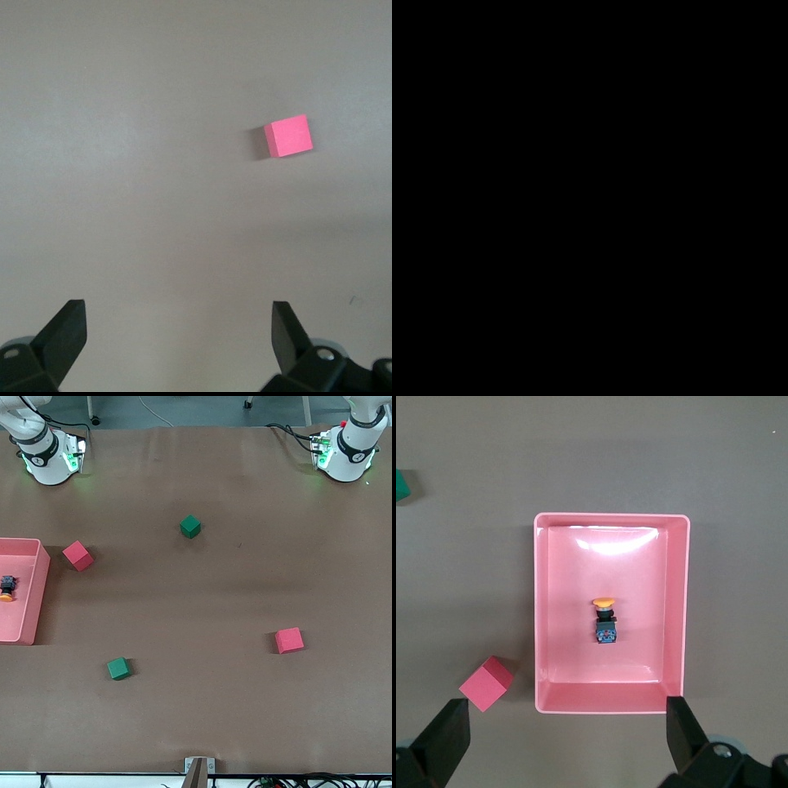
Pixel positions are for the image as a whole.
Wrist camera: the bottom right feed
Question: How far apart are the jaw tips and the button at (x=604, y=620)?
Answer: Approximately 43.3 centimeters

